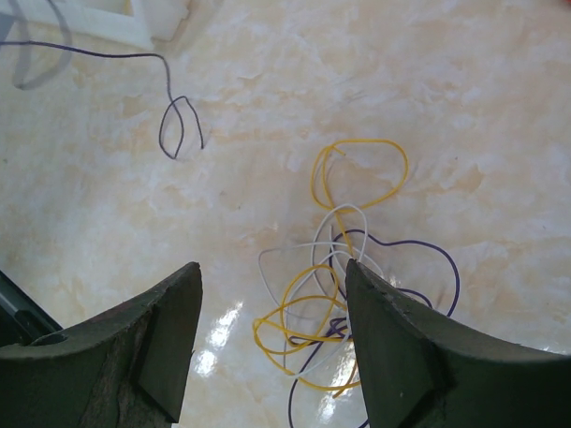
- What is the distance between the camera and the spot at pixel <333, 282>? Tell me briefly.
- About 0.275 metres from the camera.
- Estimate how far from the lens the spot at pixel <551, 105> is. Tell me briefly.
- About 0.246 metres from the camera.
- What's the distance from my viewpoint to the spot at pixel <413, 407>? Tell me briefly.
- Approximately 0.076 metres.
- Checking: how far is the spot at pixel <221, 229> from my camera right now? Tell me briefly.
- About 0.325 metres.
